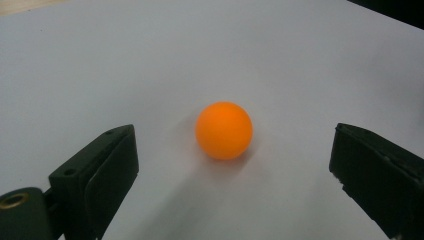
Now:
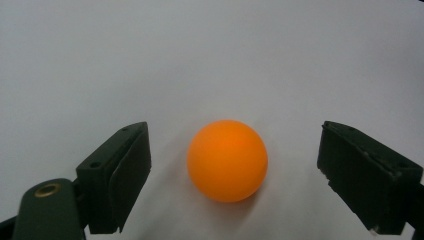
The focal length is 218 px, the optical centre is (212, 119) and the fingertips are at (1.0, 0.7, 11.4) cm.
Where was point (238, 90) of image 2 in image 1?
[234, 85]
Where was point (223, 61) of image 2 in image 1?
[222, 63]
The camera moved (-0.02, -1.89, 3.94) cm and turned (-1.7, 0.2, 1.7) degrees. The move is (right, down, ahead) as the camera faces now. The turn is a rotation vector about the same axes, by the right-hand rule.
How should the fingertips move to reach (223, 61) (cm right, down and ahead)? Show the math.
Same point in image 1: (222, 63)
Lens distortion: small
With the camera's turn undone = (222, 63) rotated by (1.7, -0.2, -1.7) degrees = (220, 56)
Shift in y = 56 - 61 = -5 px, too small to triangulate
Estimated depth ≈ 18.4 cm
Right of the camera = (x - centre x) · depth / focal length = (223 - 212) · 18.4 / 218 = 0.9 cm
Down from the camera = (y - centre y) · depth / focal length = (61 - 119) · 18.4 / 218 = -4.9 cm
From the fingertips = (right, down, depth) - fingertips = (0.9, -4.9, 18.4) - (1.0, 0.7, 11.4) = (-0.1, -5.6, 7.0) cm
Between the fingers? no
